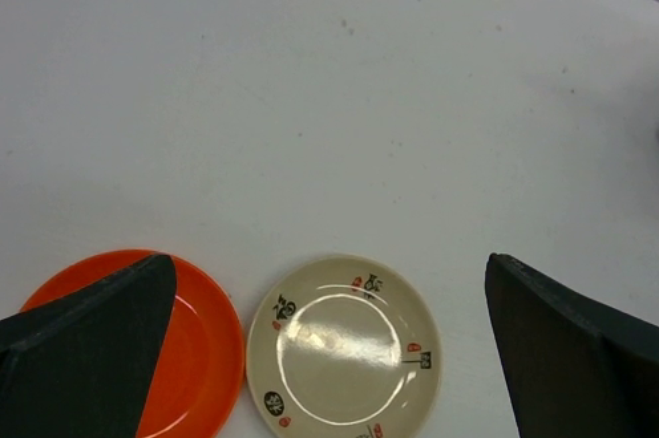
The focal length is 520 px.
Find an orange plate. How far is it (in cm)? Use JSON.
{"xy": [195, 384], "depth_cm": 35.2}
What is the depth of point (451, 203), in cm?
47.3
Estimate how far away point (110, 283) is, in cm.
11.7
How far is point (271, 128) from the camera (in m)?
0.447
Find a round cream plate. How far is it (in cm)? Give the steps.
Pixel: (343, 361)
Endpoints: (253, 325), (434, 395)
Size in pixels = sqrt((434 - 253)^2 + (395 - 325)^2) = 194 px
Physical size ≈ 14.8 cm
Distance = focal length * physical size / size in pixels = 520 * 14.8 / 194 = 39.7 cm
